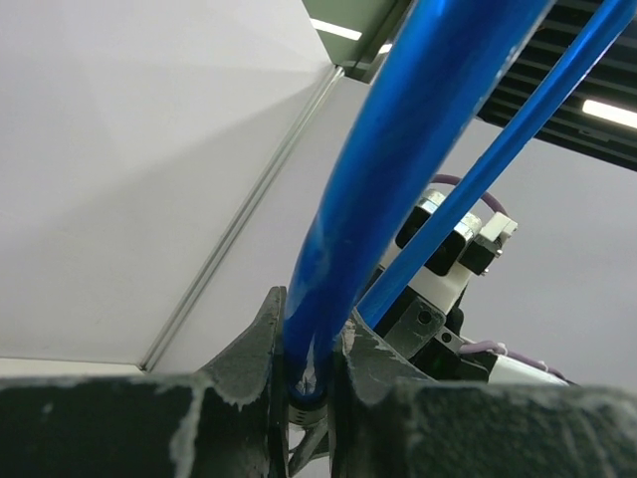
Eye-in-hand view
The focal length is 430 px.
Query: Order the surface at column 63, row 25 and the surface at column 194, row 307 by distance to the camera: which is closest?
Result: the surface at column 63, row 25
Query: How far away does the surface at column 560, row 196 sit from the point where this was shot?
Result: about 35.1 inches
Query: distance from the surface at column 560, row 196 to the surface at column 200, row 114?
Result: about 30.4 inches
Query: How far does the surface at column 455, row 293 lie from the point of view of this shot?
Result: about 10.9 inches
Query: What's the z-distance of the surface at column 15, row 337 from the camera?
Result: about 30.6 inches
Query: What's farther from the viewpoint: the surface at column 281, row 236 or the surface at column 200, row 114?
Result: the surface at column 281, row 236
